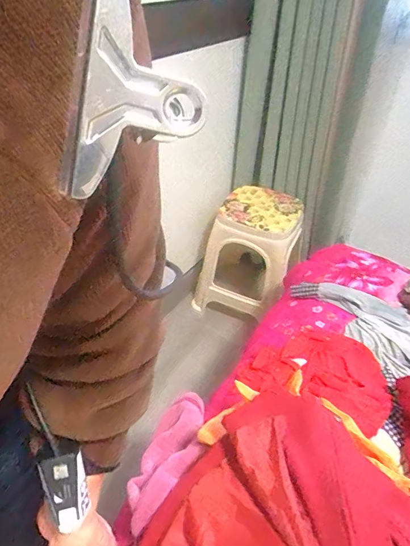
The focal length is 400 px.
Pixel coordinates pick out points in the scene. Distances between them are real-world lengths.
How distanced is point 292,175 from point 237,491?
1359mm

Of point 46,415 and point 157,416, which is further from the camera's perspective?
point 157,416

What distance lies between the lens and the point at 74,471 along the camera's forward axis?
0.332m

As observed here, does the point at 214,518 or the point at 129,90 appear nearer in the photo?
the point at 129,90

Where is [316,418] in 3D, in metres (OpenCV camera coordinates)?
(0.145, 0.189, 0.521)

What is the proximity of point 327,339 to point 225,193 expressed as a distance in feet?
2.686

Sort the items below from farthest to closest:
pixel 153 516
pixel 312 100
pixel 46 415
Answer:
pixel 312 100 → pixel 153 516 → pixel 46 415

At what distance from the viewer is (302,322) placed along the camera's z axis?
878 mm

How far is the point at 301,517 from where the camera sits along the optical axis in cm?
43.6

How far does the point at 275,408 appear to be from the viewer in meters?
0.544

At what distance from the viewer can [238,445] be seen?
0.506 meters

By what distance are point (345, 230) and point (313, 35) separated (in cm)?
83.5

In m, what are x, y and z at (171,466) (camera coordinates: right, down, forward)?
(-0.047, 0.275, 0.568)

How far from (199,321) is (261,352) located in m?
0.839

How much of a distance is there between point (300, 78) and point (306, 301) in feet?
2.398

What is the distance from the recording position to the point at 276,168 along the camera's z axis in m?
1.640

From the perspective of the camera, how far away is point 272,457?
19.30 inches

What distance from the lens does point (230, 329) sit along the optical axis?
1617mm

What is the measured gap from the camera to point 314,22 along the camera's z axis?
3.463 feet

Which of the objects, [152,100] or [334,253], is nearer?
[152,100]

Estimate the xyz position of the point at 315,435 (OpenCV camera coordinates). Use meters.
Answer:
(0.137, 0.202, 0.497)

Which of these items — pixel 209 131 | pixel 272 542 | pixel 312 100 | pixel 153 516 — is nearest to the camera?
pixel 272 542

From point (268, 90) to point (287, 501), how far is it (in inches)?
47.80
